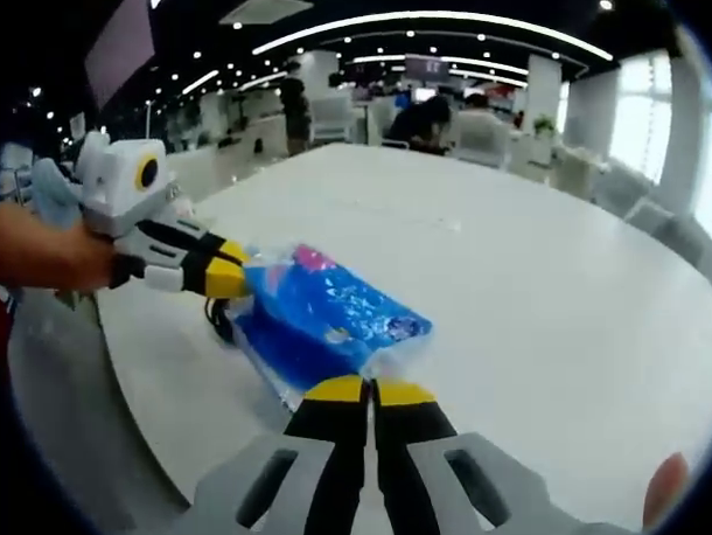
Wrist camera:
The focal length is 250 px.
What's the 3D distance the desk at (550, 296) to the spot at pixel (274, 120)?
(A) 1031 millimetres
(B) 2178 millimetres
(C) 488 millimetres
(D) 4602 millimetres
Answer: D
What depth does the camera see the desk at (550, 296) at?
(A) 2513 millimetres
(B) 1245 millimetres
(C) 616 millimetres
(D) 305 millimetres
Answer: D
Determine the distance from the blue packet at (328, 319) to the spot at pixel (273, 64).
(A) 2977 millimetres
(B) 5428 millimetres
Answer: B
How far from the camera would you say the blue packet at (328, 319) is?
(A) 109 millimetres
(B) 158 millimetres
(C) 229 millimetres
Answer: B
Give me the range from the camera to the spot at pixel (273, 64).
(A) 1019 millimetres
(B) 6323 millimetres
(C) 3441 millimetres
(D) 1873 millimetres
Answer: C
